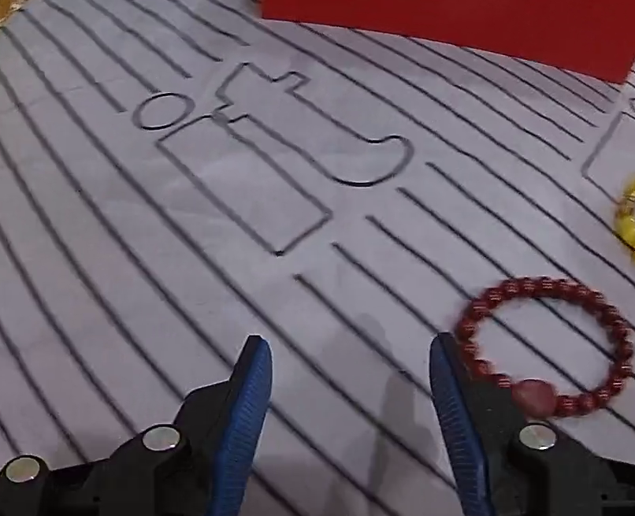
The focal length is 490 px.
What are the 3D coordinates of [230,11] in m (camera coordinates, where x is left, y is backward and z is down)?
(0.052, -0.252, -0.142)

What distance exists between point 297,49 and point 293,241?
0.391 feet

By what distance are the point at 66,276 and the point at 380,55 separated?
18.3 cm

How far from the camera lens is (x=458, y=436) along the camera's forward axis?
0.288 ft

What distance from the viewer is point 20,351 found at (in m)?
0.143

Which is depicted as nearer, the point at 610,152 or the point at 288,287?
the point at 288,287

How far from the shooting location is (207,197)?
0.590 ft

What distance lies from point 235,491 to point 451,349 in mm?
60

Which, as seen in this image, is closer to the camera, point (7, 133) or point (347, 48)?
point (7, 133)

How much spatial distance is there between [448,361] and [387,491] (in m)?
0.051

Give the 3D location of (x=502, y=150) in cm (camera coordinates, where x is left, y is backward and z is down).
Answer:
(-8.3, -20.2, -4.8)

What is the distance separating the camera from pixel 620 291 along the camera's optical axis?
16.7cm

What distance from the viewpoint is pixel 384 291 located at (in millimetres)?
164

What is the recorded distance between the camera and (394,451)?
13.6 centimetres

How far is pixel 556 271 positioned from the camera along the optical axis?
0.561 ft

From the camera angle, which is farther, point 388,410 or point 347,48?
point 347,48

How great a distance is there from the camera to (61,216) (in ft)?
0.562
